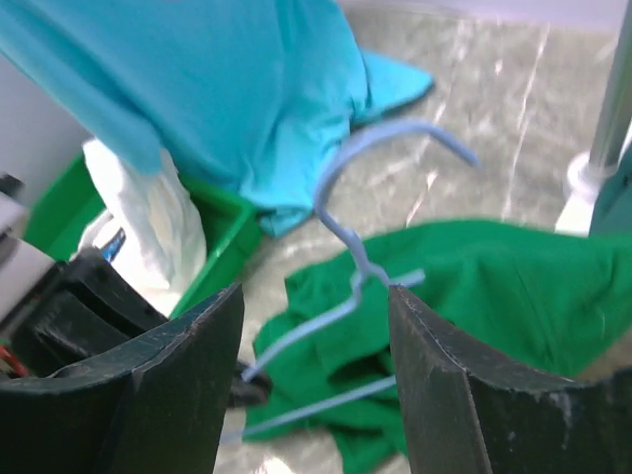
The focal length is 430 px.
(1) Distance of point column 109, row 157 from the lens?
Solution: Looks like 46.1cm.
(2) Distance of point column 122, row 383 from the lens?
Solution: Looks like 6.6cm.
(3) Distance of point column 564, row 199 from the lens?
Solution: Looks like 43.3cm.
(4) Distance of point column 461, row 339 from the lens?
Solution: Looks like 9.2cm.
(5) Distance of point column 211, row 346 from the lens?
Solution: Looks like 10.9cm.
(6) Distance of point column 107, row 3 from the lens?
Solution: Looks like 42.7cm.
